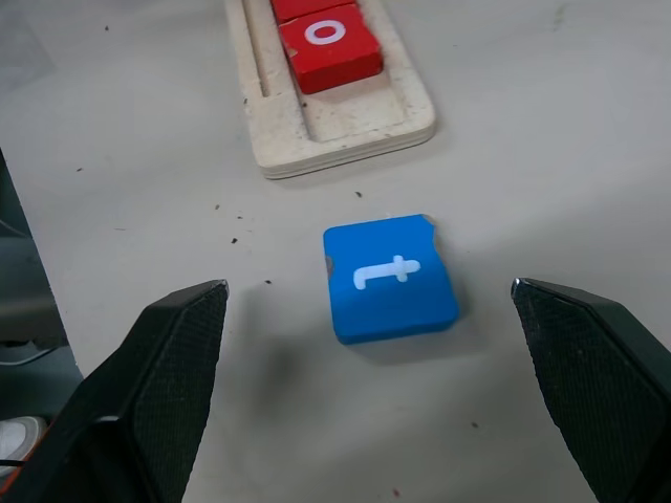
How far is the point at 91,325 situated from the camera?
0.420ft

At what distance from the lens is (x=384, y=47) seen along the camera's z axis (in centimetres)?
16.3

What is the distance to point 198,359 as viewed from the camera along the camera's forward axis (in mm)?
80

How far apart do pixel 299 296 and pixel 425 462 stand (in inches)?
2.20

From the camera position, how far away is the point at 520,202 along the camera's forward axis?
13.2 centimetres

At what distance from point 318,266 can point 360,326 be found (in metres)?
0.028

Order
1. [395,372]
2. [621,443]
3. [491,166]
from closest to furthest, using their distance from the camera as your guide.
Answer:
[621,443] < [395,372] < [491,166]

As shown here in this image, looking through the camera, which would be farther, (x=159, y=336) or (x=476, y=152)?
(x=476, y=152)

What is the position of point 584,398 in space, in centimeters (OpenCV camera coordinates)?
(4.5, 2.6, 7.2)

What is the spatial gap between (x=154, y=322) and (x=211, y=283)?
0.078 feet

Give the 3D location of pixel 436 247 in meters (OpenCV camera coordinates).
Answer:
(0.033, -0.001, 0.127)

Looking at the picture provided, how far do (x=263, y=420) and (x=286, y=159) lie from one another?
3.29 inches

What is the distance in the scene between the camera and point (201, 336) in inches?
3.27

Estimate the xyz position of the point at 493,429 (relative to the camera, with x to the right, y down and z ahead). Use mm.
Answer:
(40, 44, 101)

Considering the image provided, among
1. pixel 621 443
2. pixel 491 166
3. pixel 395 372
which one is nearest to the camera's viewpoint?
pixel 621 443

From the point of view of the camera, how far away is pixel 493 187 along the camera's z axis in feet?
0.446

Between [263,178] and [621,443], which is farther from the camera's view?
[263,178]

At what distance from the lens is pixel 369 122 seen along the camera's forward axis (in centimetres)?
15.2

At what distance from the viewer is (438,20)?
17.4cm

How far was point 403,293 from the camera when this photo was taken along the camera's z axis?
0.111 m

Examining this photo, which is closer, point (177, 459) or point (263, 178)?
point (177, 459)

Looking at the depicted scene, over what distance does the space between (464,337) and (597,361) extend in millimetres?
43
